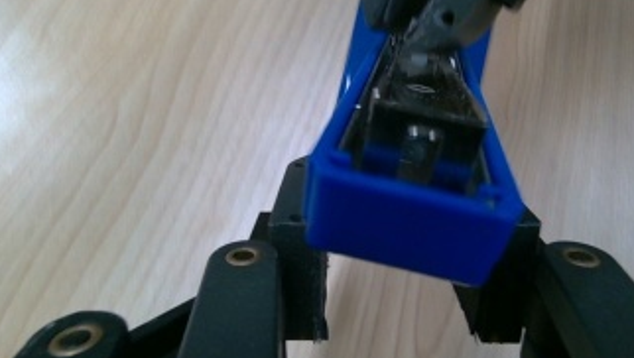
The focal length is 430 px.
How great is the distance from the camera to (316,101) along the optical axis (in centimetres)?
16.4

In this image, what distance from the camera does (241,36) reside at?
0.179 meters

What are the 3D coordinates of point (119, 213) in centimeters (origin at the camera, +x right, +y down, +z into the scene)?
(-6.7, 1.2, 14.9)

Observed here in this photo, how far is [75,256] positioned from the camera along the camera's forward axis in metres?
0.143

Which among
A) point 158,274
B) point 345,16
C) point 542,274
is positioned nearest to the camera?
point 542,274

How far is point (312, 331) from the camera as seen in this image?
8.1cm

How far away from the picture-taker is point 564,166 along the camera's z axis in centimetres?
14.8

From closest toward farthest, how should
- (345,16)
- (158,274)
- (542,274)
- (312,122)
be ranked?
(542,274)
(158,274)
(312,122)
(345,16)

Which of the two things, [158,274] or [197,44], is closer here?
[158,274]

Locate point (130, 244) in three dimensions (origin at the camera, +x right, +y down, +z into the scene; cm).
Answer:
(-6.1, 2.2, 14.4)

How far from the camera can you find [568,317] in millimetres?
59

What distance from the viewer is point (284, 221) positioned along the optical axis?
75 mm

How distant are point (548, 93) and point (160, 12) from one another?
163 millimetres

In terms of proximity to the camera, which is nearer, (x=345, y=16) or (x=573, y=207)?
(x=573, y=207)

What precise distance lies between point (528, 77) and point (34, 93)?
193mm

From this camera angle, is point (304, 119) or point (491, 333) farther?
point (304, 119)

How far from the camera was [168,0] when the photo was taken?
7.45 inches

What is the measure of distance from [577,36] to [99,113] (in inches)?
7.65

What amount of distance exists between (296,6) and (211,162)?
0.080 m

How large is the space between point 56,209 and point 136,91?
52 millimetres

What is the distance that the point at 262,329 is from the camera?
5.7 cm

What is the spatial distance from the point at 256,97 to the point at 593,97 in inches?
5.14

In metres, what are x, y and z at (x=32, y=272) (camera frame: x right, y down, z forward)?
(-0.091, 0.030, 0.142)
